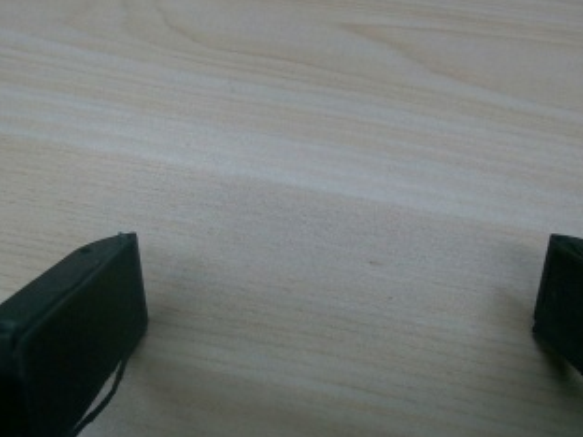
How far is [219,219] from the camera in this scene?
0.11 meters

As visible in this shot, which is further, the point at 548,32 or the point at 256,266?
the point at 548,32

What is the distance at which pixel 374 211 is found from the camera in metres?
0.11

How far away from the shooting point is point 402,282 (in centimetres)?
10.3

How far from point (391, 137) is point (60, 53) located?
0.12 meters

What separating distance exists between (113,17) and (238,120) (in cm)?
6.9

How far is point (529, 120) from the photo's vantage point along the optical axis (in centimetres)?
12.6

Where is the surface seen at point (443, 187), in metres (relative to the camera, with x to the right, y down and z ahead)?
(0.044, -0.009, 0.115)

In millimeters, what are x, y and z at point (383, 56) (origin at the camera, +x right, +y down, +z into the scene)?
(32, -56, 140)

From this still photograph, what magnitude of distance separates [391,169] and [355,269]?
0.110 feet

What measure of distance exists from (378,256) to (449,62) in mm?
78

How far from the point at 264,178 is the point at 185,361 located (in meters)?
0.05

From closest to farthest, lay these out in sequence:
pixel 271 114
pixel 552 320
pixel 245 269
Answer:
pixel 552 320
pixel 245 269
pixel 271 114

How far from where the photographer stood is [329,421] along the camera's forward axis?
8.9cm

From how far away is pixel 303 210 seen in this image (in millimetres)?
113

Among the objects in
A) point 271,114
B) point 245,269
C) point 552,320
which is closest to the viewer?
point 552,320

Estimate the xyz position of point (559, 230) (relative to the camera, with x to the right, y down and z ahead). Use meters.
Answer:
(0.074, 0.003, 0.108)

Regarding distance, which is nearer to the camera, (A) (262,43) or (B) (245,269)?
(B) (245,269)

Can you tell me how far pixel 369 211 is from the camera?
0.368 ft

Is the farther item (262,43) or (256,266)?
(262,43)

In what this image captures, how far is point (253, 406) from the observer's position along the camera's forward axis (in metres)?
0.09

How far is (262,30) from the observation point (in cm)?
14.6
